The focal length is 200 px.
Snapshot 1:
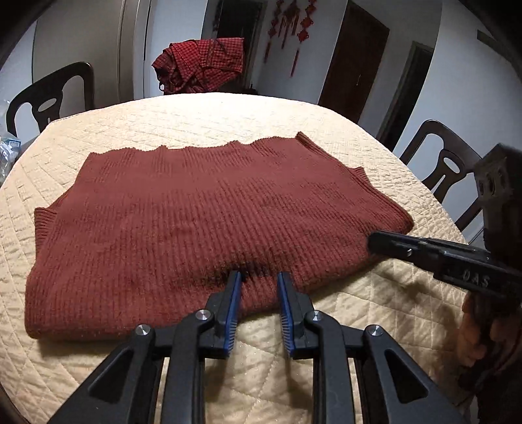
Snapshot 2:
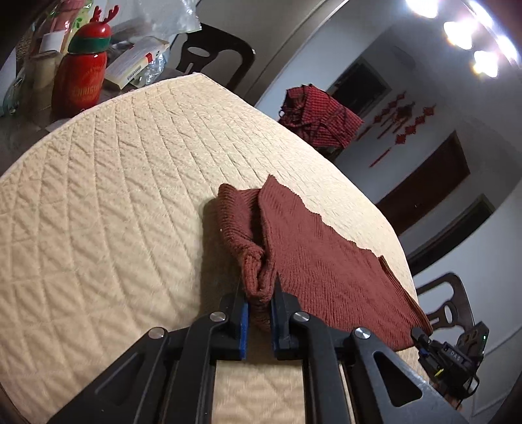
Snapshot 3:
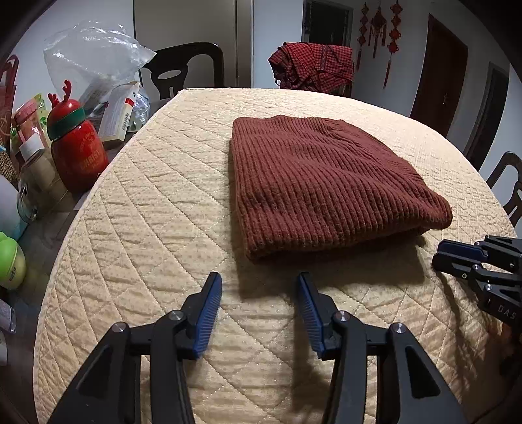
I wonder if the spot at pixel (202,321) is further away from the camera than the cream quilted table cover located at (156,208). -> no
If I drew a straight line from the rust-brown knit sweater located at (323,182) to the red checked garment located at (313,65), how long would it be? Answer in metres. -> 1.068 metres
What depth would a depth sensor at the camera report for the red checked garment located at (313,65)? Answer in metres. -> 0.781 metres
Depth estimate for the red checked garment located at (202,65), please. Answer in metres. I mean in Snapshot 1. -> 0.735 metres
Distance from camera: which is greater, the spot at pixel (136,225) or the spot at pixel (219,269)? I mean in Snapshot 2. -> the spot at pixel (219,269)
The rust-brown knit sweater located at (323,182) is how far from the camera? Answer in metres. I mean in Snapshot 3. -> 0.127 metres
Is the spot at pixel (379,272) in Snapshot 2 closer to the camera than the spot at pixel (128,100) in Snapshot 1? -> yes
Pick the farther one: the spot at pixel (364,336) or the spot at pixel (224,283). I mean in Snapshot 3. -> the spot at pixel (224,283)
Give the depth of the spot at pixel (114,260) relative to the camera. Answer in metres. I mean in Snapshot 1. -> 0.103 metres
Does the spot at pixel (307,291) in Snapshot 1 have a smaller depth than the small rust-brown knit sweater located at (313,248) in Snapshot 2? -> yes
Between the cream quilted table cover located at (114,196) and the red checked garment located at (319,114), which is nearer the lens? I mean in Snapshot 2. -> the cream quilted table cover
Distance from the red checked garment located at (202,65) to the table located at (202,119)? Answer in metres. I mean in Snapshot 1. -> 0.759 metres
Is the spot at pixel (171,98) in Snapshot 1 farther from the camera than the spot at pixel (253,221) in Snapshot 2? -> yes
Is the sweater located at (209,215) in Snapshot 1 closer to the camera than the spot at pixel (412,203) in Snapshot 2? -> yes
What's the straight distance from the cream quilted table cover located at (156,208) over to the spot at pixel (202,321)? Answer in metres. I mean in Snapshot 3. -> 0.126 metres
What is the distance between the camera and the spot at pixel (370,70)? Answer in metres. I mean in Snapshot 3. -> 1.852 metres
